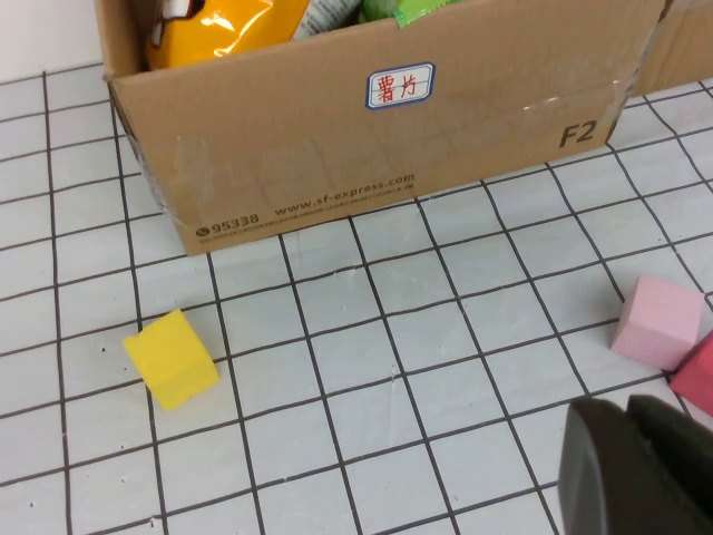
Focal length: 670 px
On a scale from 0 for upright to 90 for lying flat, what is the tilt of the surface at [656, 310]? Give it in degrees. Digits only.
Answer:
90
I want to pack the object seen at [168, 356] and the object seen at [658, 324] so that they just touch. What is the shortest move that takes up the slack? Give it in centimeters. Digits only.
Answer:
23
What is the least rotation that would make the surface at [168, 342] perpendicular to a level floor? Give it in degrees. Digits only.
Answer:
89
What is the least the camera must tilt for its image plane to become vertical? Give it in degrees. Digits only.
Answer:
57
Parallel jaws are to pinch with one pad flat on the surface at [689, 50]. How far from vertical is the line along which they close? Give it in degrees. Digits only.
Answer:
88
